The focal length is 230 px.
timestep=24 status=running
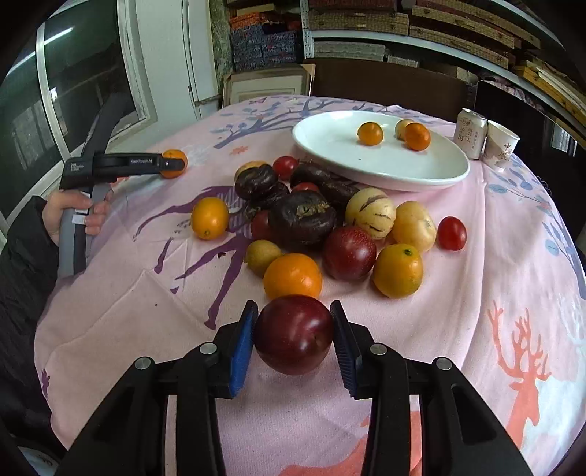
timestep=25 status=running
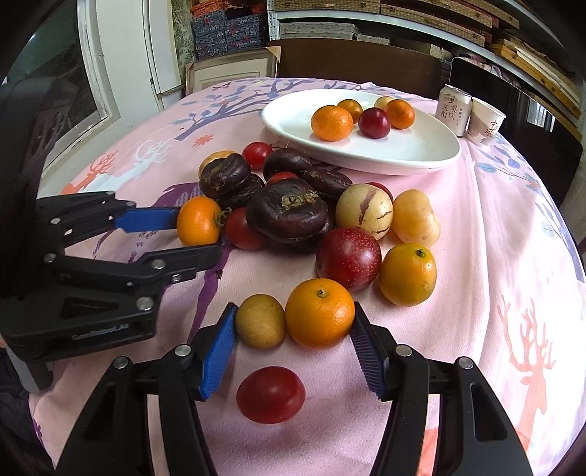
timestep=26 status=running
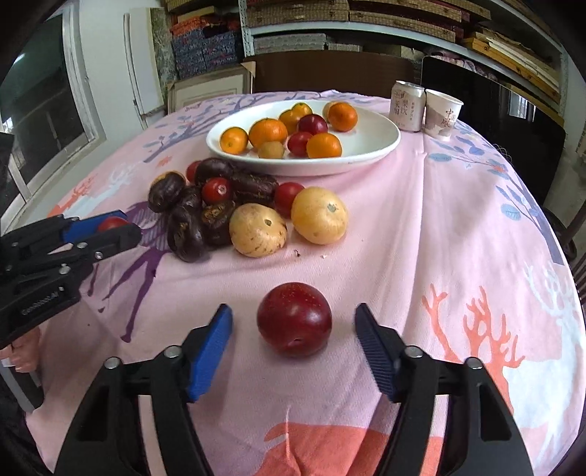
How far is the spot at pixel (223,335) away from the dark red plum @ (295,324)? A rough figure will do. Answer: 0.04 meters or so.
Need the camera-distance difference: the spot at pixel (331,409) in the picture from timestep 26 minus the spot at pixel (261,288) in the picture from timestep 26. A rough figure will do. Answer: My estimate is -0.06 meters.
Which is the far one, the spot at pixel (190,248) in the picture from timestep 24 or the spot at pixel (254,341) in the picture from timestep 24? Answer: It would be the spot at pixel (190,248) in the picture from timestep 24.
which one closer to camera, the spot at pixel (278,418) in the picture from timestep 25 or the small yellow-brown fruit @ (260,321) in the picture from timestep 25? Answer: The closer one is the spot at pixel (278,418) in the picture from timestep 25.
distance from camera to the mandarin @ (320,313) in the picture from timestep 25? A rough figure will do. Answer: It's roughly 0.09 meters from the lens.
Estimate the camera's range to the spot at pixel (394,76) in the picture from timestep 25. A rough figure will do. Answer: Approximately 0.77 meters.
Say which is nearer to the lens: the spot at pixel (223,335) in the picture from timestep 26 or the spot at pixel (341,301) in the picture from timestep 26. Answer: That's the spot at pixel (223,335) in the picture from timestep 26.
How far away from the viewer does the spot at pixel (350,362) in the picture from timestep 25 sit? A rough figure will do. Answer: It's roughly 0.11 meters from the lens.
